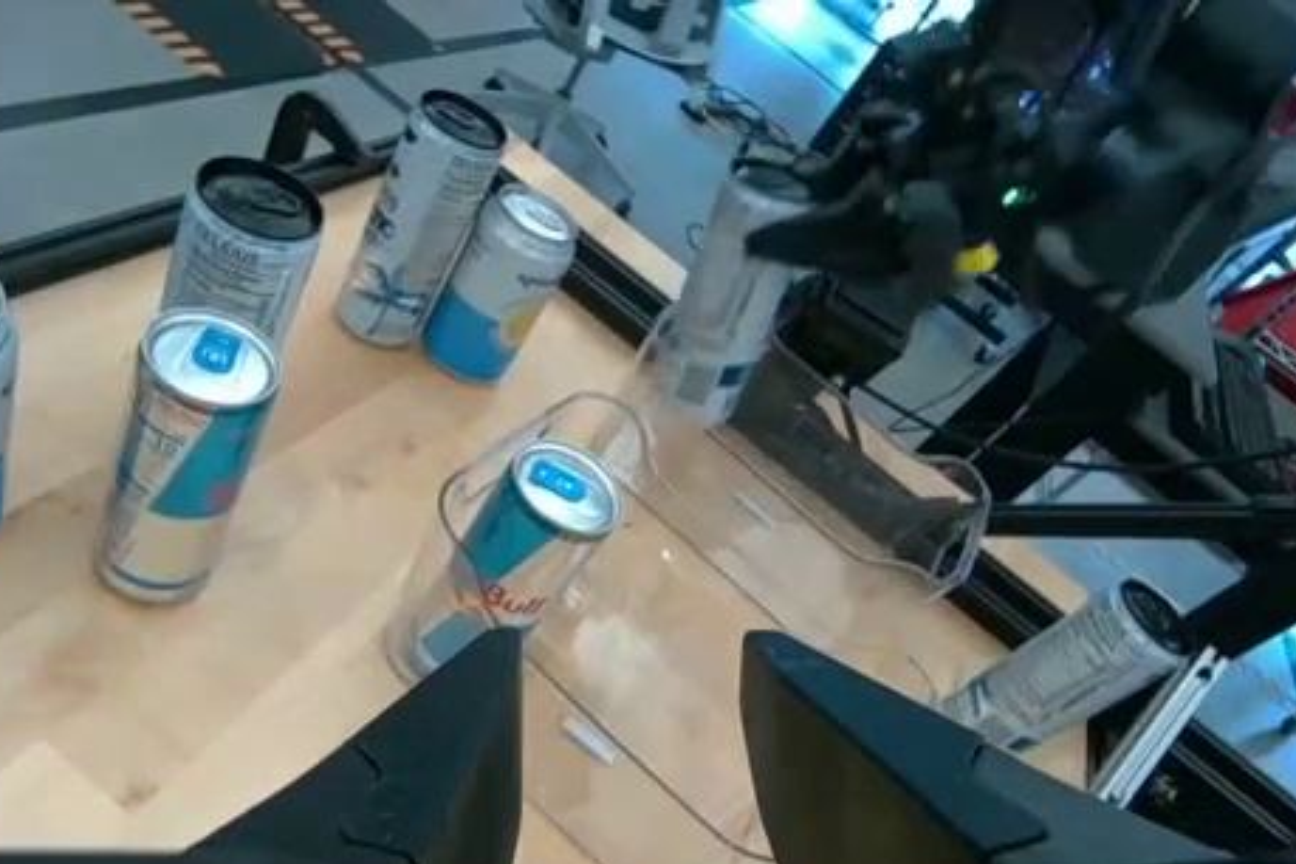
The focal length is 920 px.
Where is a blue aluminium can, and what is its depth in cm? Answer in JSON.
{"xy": [549, 518], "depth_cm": 37.4}
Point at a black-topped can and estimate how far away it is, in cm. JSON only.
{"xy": [252, 213], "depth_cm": 38.1}
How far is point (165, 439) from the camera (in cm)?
34.6
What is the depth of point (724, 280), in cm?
52.4
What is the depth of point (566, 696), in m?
0.484
